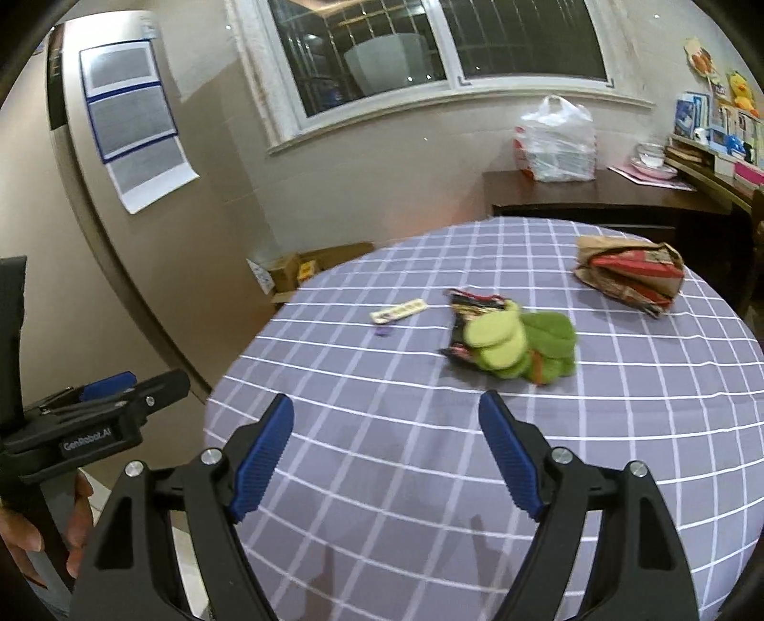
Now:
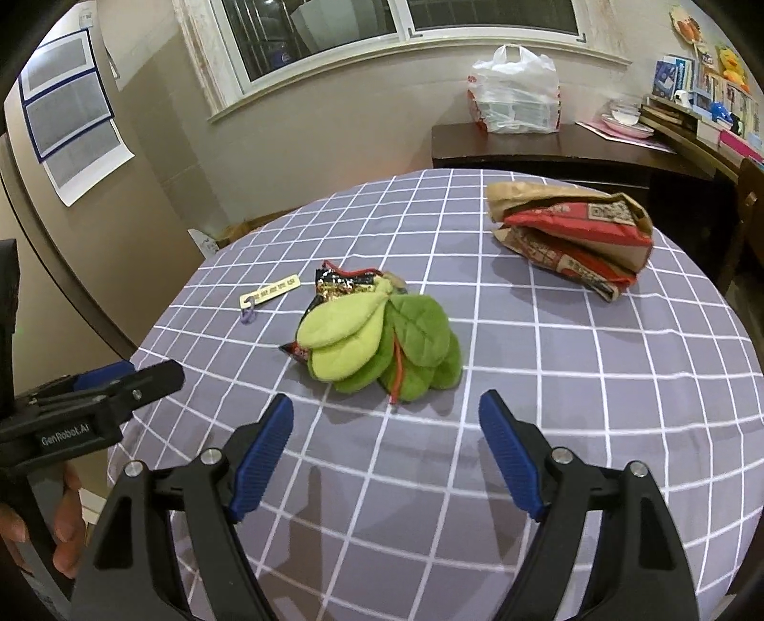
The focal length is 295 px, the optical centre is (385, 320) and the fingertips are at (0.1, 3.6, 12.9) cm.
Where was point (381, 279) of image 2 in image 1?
[510, 303]
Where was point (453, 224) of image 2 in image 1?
[541, 265]
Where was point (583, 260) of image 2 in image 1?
[639, 289]
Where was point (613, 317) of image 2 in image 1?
[660, 329]
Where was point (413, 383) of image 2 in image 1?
[549, 371]
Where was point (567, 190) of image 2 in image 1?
[630, 241]
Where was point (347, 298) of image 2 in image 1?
[493, 314]
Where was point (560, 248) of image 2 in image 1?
[623, 282]
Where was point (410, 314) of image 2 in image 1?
[542, 325]
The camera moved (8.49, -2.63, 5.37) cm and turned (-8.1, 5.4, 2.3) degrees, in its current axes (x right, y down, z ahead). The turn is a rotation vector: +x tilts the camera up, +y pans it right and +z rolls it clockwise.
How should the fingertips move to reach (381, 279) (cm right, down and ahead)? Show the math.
Same point in image 1: (510, 303)
Lens distortion: too large to triangulate
Depth: about 18.6 cm
Right of the camera = (x - centre x) * depth / focal length = (381 - 385) * 18.6 / 295 = -0.3 cm
Down from the camera = (y - centre y) * depth / focal length = (279 - 320) * 18.6 / 295 = -2.6 cm
Offset = (right, down, depth) - fingertips = (-0.3, -2.6, 18.6) - (0.1, 3.6, 12.9) = (-0.4, -6.2, 5.7) cm
Between the fingers? no
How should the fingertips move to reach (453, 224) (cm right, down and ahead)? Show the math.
Same point in image 1: (541, 265)
Lens distortion: too large to triangulate
Depth: about 24.9 cm
Right of the camera: about 6.0 cm
Down from the camera: about -8.5 cm
Offset = (right, down, depth) - fingertips = (6.0, -8.5, 24.9) - (0.1, 3.6, 12.9) = (5.9, -12.1, 12.0) cm
Between the fingers? no
